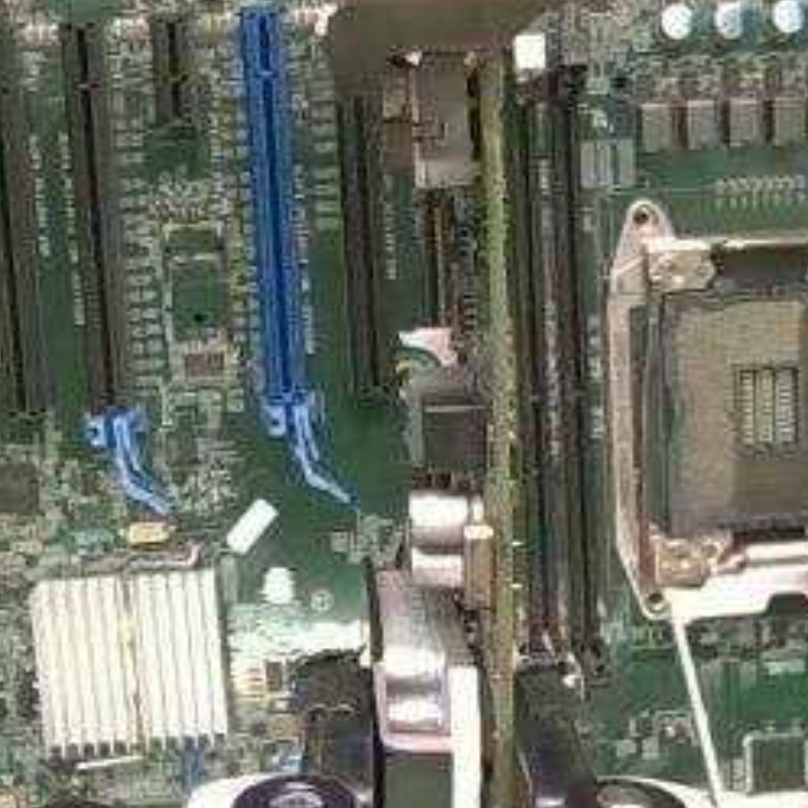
(1) Compared with 0.72 inches, is the finned silver heatsink located at (x=128, y=663) narrower?
Solution: no
(2) The location of the finned silver heatsink located at (x=128, y=663): how do I move the green motherboard located at (x=170, y=371) there, using the camera's left/right, up/down and forward/back?
Solution: 0.4 inches left, 2.7 inches down, 0.1 inches forward
